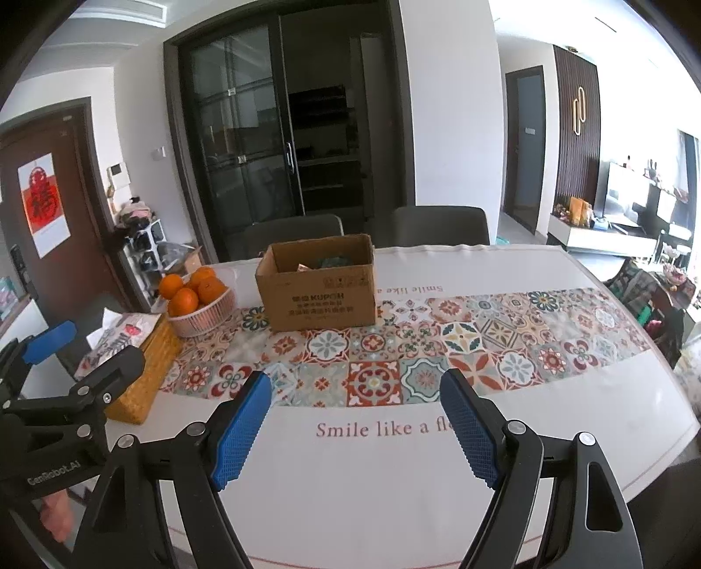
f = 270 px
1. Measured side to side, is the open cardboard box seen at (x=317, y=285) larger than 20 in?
no
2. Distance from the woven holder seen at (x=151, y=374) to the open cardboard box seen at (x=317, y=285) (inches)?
16.3 in
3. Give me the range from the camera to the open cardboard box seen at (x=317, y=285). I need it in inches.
20.2 in
